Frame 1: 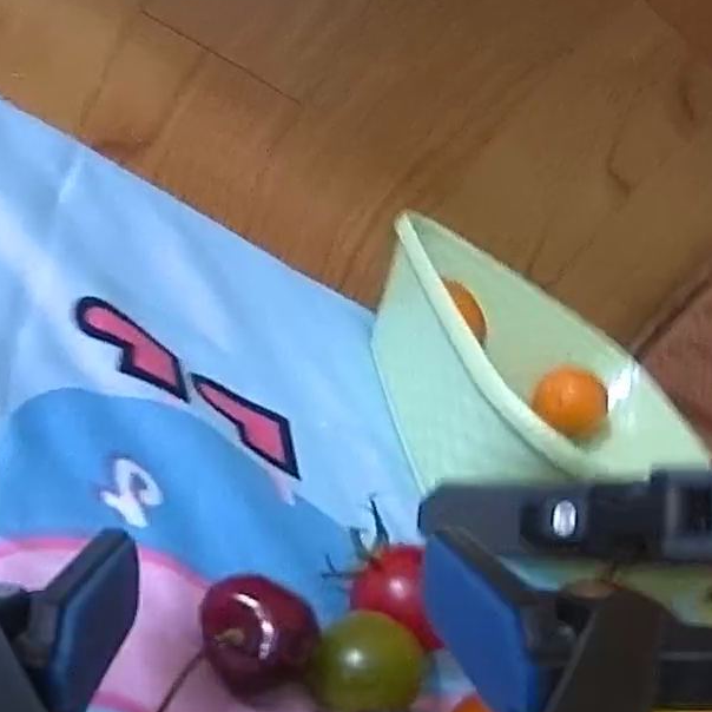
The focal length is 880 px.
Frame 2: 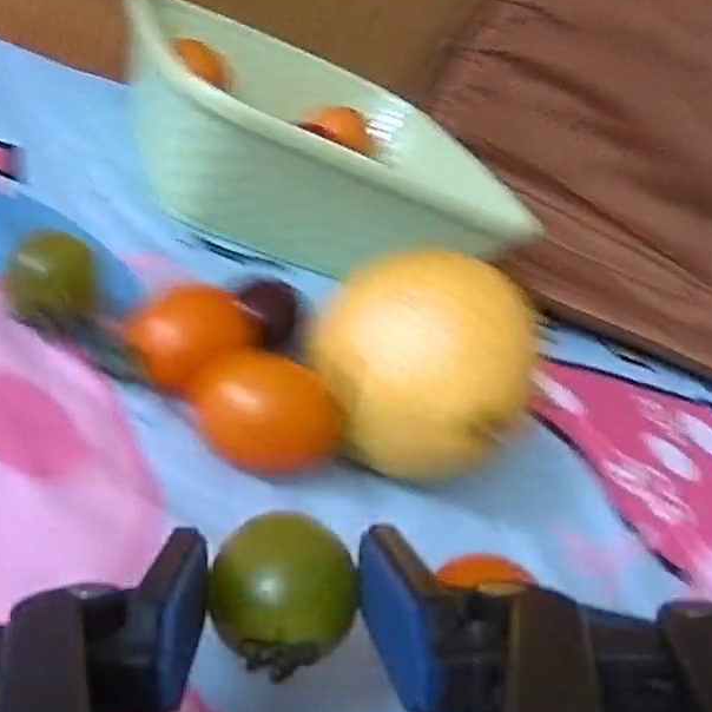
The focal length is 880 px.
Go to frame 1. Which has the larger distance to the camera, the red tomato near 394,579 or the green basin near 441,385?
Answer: the green basin
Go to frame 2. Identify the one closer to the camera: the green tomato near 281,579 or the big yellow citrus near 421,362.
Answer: the green tomato
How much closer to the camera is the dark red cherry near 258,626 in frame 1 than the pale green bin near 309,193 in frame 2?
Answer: 139 mm
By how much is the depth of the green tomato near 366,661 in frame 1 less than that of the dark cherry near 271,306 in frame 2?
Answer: 67 mm
